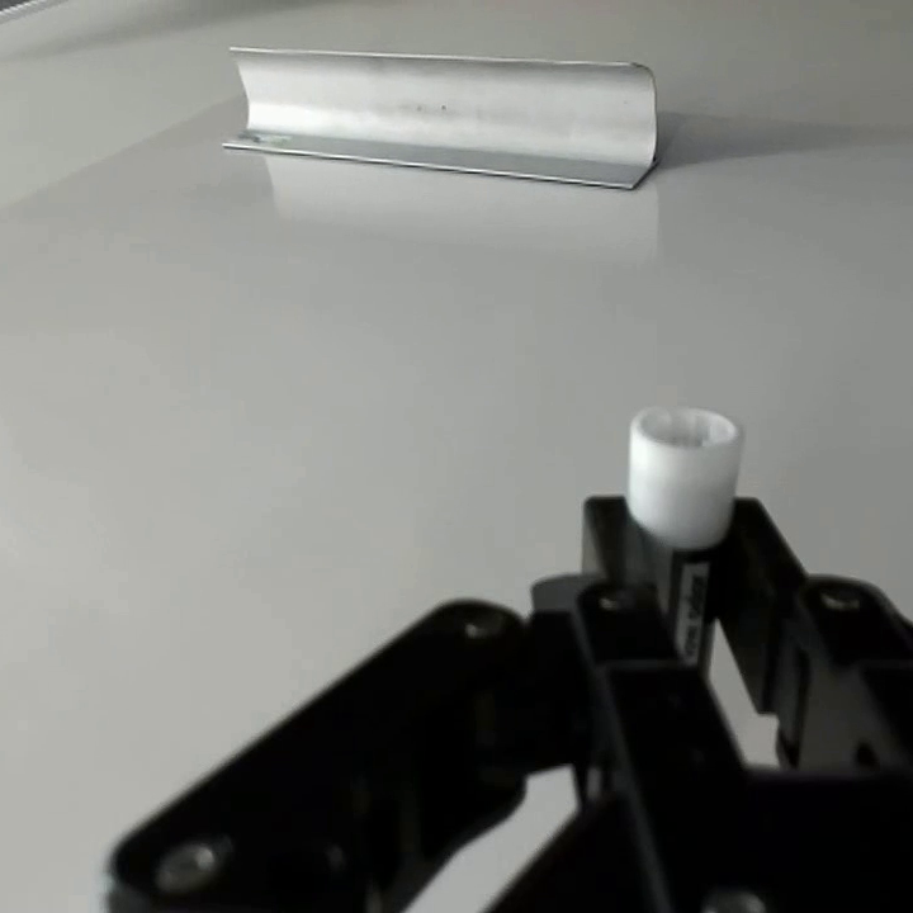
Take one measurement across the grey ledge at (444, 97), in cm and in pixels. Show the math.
True size ≈ 6.5 cm
Edges: (442, 170), (446, 56)
Apparent size = √((446 - 442)² + (170 - 56)²) = 114 px
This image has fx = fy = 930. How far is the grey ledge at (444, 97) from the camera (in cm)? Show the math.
Depth = focal length × true size / apparent size = 930 × 6.5 / 114 = 53.0 cm
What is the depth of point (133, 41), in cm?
99.9
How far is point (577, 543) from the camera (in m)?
0.297
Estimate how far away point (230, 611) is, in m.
0.289
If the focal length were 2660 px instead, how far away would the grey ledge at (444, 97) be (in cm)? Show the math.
Depth = focal length × true size / apparent size = 2660 × 6.5 / 114 = 151.7 cm
